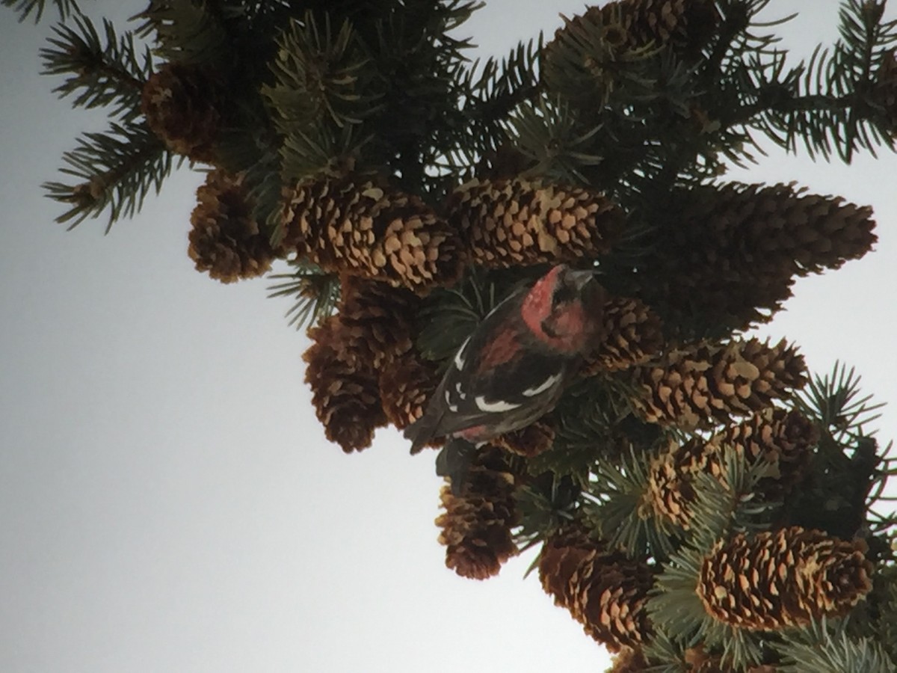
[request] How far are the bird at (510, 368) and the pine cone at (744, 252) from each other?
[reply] around 14.7 cm
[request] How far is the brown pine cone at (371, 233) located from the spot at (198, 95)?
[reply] around 13.4 cm
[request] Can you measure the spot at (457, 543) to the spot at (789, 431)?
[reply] around 19.0 cm
